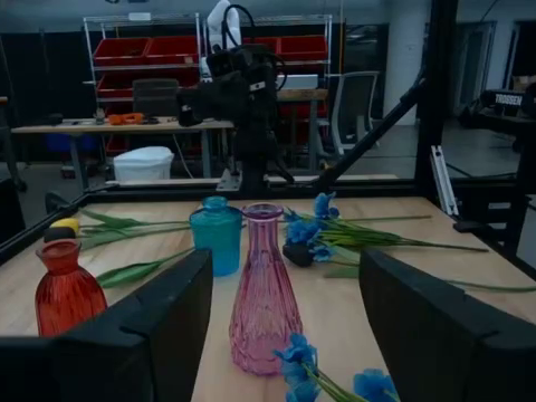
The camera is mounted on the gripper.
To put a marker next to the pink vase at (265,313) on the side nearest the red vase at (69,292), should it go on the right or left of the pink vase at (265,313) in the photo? left
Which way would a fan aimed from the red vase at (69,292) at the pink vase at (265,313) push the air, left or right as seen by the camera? right
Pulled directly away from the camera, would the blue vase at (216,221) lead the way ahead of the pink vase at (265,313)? yes
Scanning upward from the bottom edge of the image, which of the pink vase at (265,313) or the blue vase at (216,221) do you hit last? the blue vase
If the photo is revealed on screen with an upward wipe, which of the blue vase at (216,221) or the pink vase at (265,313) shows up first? the pink vase
